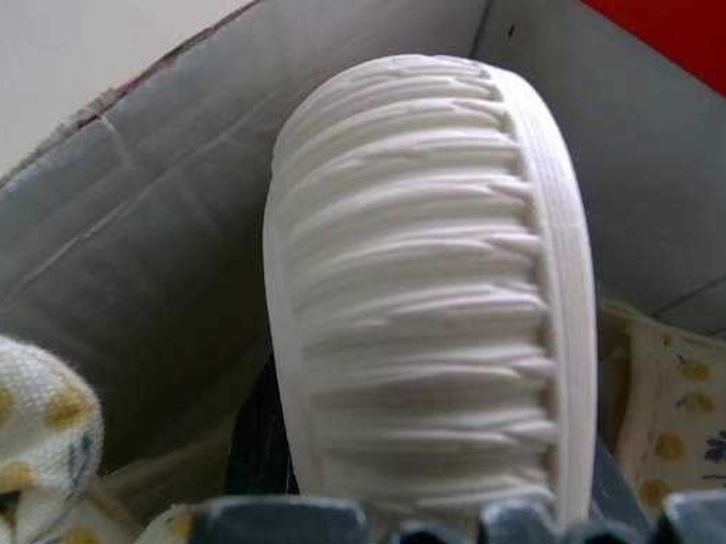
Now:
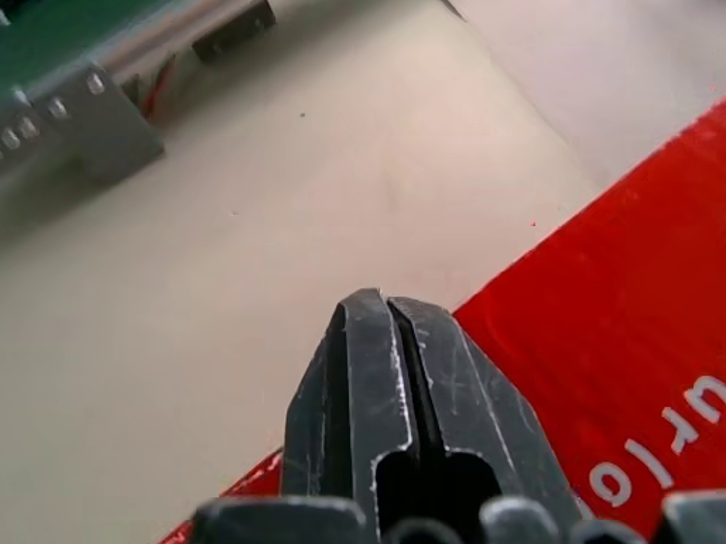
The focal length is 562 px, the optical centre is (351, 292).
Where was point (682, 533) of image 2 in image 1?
on the gripper
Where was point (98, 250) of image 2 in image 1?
out of view
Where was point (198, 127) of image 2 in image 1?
out of view
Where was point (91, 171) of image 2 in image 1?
out of view
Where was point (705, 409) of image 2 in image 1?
out of view
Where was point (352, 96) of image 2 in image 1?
out of view
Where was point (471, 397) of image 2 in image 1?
on the gripper
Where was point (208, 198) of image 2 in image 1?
out of view
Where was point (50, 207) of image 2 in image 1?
out of view
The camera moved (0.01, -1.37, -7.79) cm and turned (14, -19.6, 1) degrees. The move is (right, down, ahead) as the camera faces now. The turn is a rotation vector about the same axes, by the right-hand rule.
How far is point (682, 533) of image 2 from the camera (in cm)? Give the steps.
In image 1: it moves with the camera, so can't triangulate
Estimated depth ~ 5.3 cm
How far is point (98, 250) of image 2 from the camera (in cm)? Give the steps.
In image 1: out of view, so can't triangulate
Estimated depth ~ 26.5 cm
